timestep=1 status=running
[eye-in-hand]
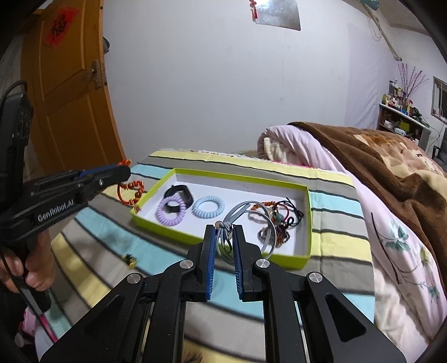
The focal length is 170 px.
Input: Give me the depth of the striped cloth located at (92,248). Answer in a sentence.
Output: The z-distance from the camera to the striped cloth located at (92,248) is 23.1 cm.
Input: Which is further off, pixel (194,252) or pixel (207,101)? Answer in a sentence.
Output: Between pixel (194,252) and pixel (207,101), the object deeper in the scene is pixel (207,101).
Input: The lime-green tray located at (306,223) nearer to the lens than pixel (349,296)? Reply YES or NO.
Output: NO
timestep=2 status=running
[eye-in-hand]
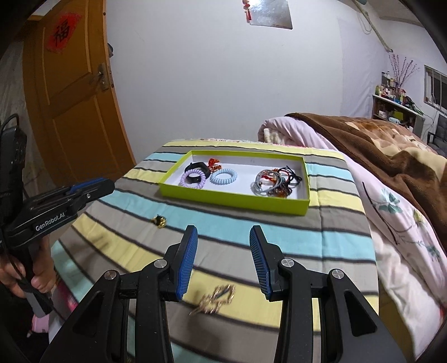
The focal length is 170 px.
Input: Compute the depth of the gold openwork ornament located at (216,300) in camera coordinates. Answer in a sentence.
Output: The gold openwork ornament located at (216,300) lies at roughly 17.1 cm from the camera.
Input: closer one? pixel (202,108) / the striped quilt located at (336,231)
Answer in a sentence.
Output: In the comparison between pixel (202,108) and the striped quilt located at (336,231), the closer to the camera is the striped quilt located at (336,231).
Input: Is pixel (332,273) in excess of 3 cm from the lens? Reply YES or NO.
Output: YES
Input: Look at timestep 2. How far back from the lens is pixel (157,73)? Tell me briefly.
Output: The z-distance from the camera to pixel (157,73) is 103.0 cm.
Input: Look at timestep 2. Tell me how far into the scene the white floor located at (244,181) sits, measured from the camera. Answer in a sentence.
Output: The estimated depth of the white floor located at (244,181) from the camera is 35.4 cm.
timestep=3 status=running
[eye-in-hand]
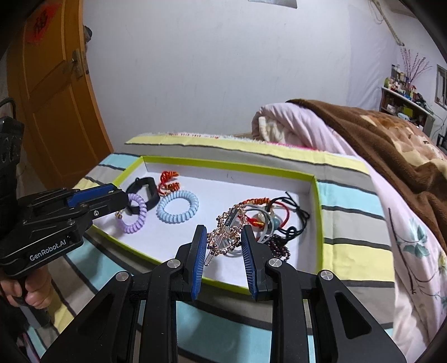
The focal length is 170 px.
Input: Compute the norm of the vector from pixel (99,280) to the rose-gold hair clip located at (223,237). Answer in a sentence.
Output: Pixel (99,280) and the rose-gold hair clip located at (223,237) are 16.4 cm apart.
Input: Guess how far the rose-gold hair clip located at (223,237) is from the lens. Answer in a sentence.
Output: The depth at the rose-gold hair clip located at (223,237) is 12.9 cm.
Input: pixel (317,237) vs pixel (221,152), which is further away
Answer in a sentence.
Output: Of pixel (317,237) and pixel (221,152), the one with the larger depth is pixel (221,152).
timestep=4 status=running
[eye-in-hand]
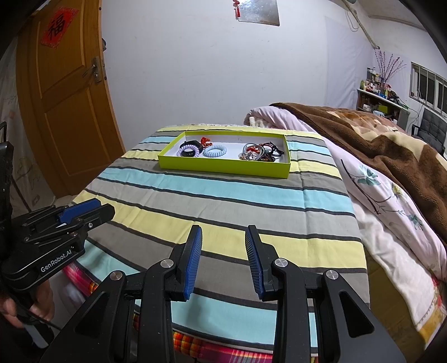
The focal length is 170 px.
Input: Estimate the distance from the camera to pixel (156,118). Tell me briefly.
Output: The distance from the camera to pixel (156,118) is 129.1 cm.
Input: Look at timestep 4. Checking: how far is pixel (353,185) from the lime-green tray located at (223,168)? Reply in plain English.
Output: Straight-line distance, pixel (353,185) to the lime-green tray located at (223,168): 38.3 cm.
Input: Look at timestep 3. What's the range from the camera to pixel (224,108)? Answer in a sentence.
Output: Relative to the camera, pixel (224,108) sits at a depth of 116.1 cm.
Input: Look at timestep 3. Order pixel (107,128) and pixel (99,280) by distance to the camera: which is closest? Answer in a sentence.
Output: Comparing how far pixel (107,128) and pixel (99,280) are from the camera, the nearer is pixel (99,280).
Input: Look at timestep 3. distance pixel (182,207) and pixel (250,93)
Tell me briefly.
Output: Between pixel (182,207) and pixel (250,93), the distance is 116.8 cm.
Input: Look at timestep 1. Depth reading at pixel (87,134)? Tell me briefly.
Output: In camera coordinates, pixel (87,134) has a depth of 83.3 cm.
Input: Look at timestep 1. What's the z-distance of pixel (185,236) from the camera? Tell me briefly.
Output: The depth of pixel (185,236) is 22.7 cm.
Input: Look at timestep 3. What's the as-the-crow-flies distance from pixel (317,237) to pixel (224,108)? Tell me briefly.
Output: Between pixel (317,237) and pixel (224,108), the distance is 119.7 cm.
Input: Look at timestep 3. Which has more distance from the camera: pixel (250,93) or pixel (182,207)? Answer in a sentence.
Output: Comparing pixel (182,207) with pixel (250,93), the object at greater depth is pixel (250,93).
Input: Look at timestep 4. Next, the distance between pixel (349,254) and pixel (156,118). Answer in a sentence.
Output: A string stretched from pixel (349,254) to pixel (156,118) would measure 148.5 cm.
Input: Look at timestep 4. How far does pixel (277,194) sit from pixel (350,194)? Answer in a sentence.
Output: The actual distance between pixel (350,194) and pixel (277,194) is close to 31.6 cm.
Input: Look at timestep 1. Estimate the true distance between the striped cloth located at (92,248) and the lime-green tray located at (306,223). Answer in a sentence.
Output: The segment joining the striped cloth located at (92,248) and the lime-green tray located at (306,223) has a length of 36.8 cm.
